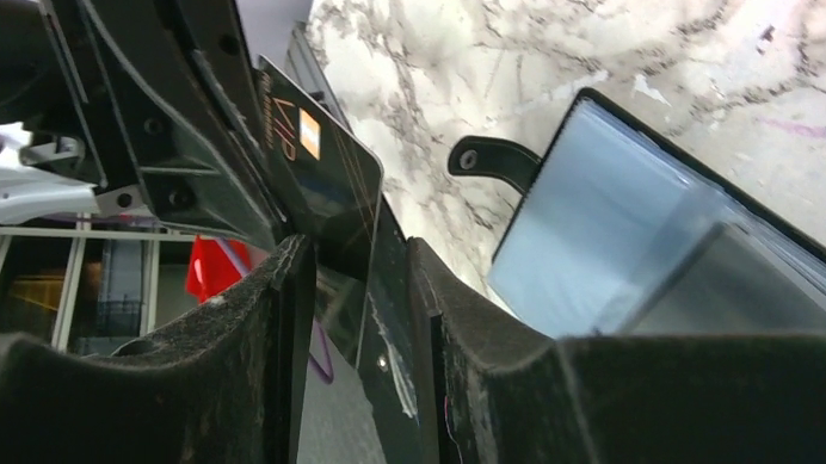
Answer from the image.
What distance lies between the dark credit card at column 337, row 172 and the tips of the gripper? Give it in inches. Leave out the unit.

1.3

